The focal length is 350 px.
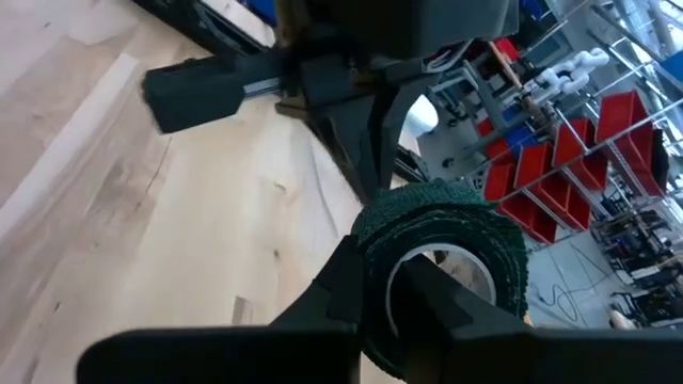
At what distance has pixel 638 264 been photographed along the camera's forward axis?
4.261 meters

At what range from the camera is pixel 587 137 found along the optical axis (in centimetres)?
258.1

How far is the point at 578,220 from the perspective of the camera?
316.2 centimetres

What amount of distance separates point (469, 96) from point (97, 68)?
4.024m

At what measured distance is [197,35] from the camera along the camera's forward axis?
18.09 inches

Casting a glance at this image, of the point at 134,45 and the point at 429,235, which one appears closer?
the point at 429,235

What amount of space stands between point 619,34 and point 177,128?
5546mm

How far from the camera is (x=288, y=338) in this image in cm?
3.5

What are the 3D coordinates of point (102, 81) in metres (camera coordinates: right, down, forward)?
(-0.237, -0.111, 0.337)

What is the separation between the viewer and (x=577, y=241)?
16.393 feet

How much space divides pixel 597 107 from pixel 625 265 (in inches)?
112.35

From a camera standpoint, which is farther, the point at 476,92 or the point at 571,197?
the point at 476,92

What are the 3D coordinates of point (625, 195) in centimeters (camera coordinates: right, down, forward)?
(260.7, 1.7, 316.1)

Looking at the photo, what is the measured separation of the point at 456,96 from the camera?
3541 mm

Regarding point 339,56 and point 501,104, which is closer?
point 339,56

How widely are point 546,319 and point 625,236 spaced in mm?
2290

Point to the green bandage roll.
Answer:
[443,261]

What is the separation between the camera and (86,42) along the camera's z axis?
34.7cm
